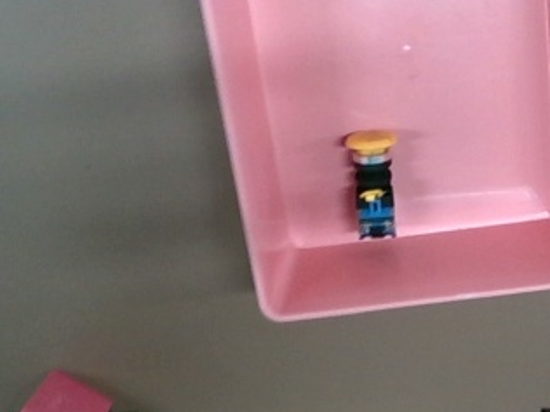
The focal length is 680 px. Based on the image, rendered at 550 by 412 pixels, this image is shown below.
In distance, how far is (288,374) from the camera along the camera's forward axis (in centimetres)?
60.6

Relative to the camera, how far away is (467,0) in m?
0.474

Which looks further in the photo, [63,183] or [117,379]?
[117,379]

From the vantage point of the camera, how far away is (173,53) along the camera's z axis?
0.519 m

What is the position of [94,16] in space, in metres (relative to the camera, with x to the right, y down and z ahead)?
(-0.131, -0.141, 0.518)

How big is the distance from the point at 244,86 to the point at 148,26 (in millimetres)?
99

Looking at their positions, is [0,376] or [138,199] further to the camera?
[0,376]

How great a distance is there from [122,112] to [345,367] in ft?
0.933

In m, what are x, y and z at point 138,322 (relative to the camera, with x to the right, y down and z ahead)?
(-0.114, 0.099, 0.605)

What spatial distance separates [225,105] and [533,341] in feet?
1.122

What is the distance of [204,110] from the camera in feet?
1.746

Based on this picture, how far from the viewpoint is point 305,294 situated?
49.3cm

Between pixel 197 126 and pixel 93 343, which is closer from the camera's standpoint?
pixel 197 126

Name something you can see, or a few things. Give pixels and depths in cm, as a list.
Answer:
- tray (223,68): 42.5 cm

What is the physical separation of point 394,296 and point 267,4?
23.1 centimetres

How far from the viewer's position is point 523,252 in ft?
1.589

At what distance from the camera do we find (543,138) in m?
0.501

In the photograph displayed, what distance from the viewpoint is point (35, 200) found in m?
0.576
